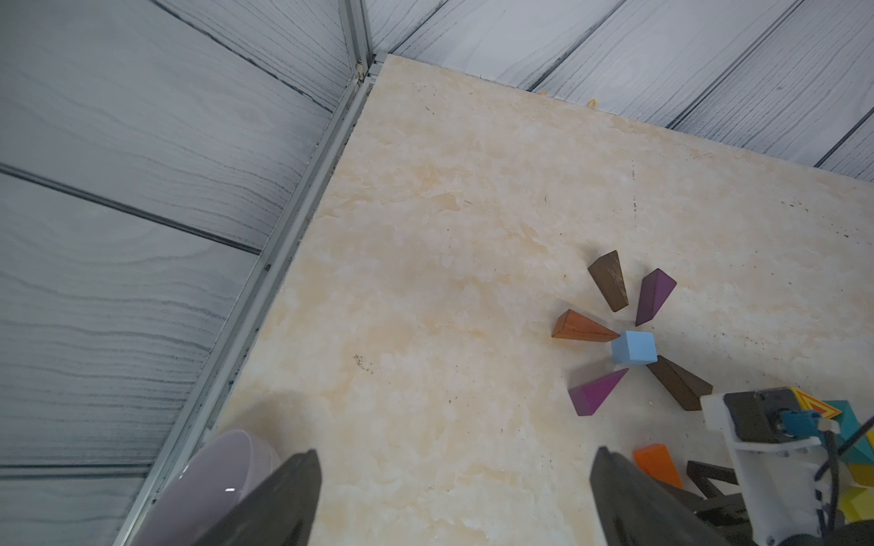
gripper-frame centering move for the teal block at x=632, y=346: 8 in right and 4 in down.
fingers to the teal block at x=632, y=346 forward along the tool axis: 8 in.
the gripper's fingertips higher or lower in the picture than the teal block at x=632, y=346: Lower.
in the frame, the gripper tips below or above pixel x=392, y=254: Below.
